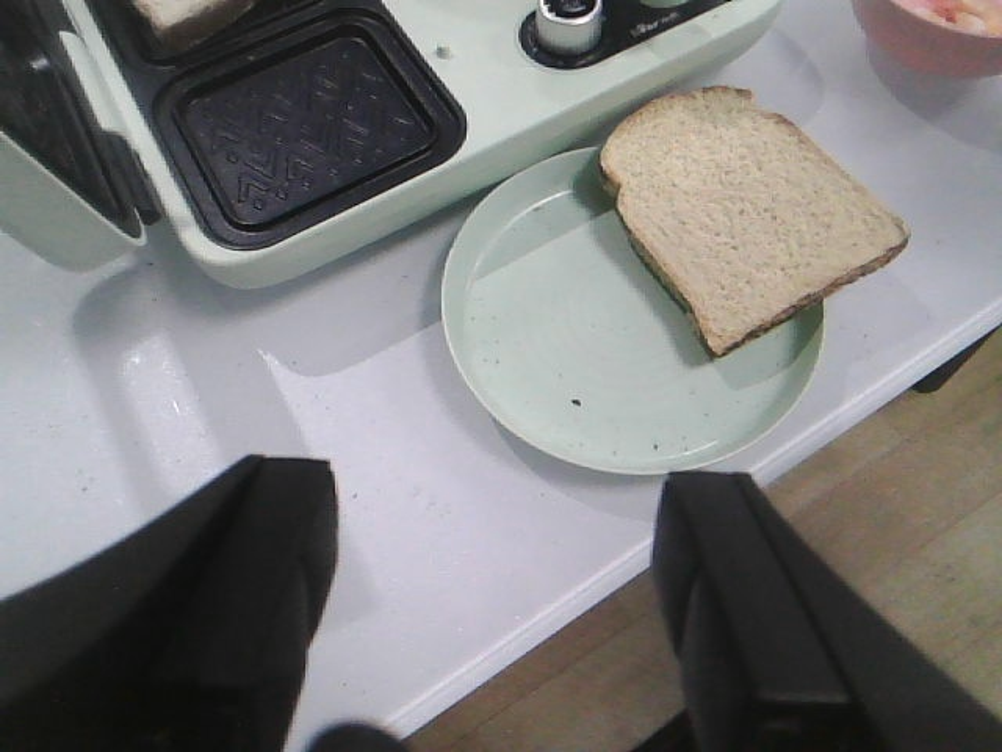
Input: Which half of a mirrored copy of this photo contains the part of the pink bowl seen at (927, 46), left or right?
A. left
B. right
Output: A
Input: If arms enter from the left and right edges of the photo and the nearer arm always does the grasp, should the right arm take the pink bowl seen at (927, 46)?
A. yes
B. no
Output: A
Input: If I flick the bread slice seen at (749, 223) sideways toward whichever left-or-right border of the image is farthest, does it go left or right?
A. right
B. left
Output: B
Input: A person stands in front of the camera, facing it. Which of their hands, left or right, is nearer to the bread slice seen at (749, 223)?
A. right
B. left
Output: B
